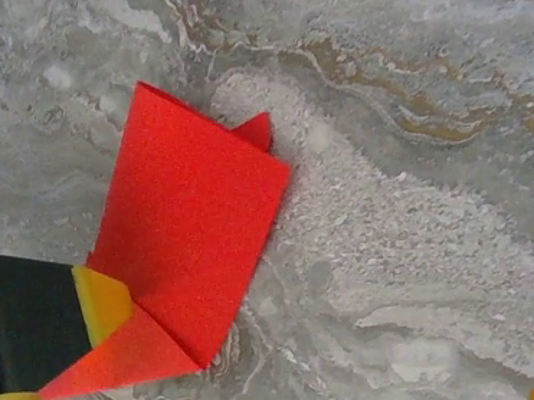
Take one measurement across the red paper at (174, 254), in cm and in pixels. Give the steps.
Actual size ≈ 12.5 cm
Edge pixels: (135, 382), (215, 123)
Size in the image = sqrt((215 - 135)^2 + (382 - 123)^2) = 271 px
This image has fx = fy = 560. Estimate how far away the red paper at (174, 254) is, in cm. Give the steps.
Distance = focal length * actual size / size in the image = 560 * 12.5 / 271 = 25.8 cm
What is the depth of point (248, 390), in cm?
23.6
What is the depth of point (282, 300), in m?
0.229
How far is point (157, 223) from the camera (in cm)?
26.3
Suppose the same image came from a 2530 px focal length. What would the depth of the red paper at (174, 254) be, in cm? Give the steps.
Distance = focal length * actual size / size in the image = 2530 * 12.5 / 271 = 116.7 cm
